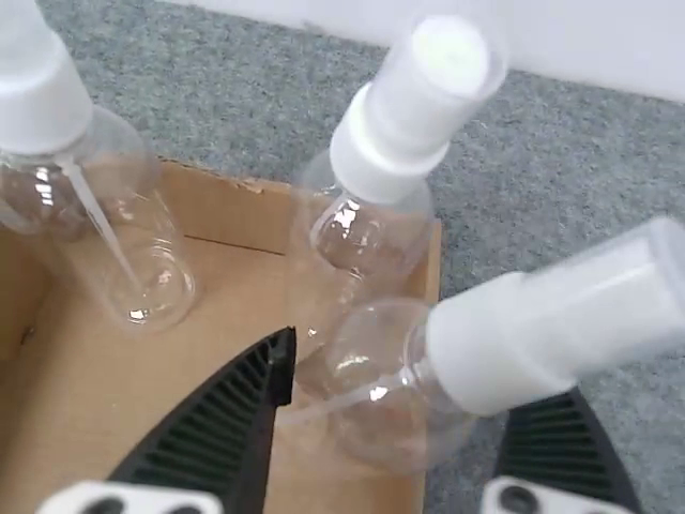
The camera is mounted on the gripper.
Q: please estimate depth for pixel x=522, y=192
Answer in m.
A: Somewhere near 0.350 meters.
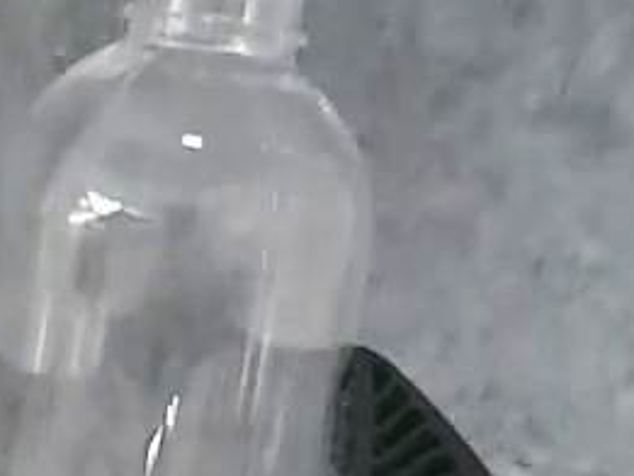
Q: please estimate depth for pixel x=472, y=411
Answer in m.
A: Somewhere near 0.241 meters.
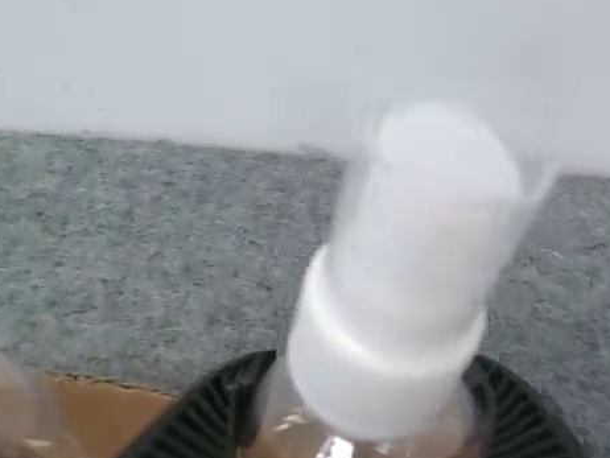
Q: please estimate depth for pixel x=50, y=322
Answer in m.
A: Somewhere near 0.259 meters.
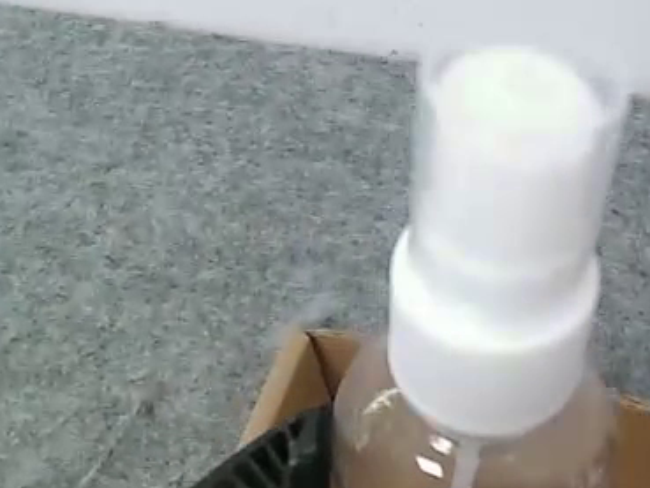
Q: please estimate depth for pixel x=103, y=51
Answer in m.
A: Somewhere near 0.416 meters.
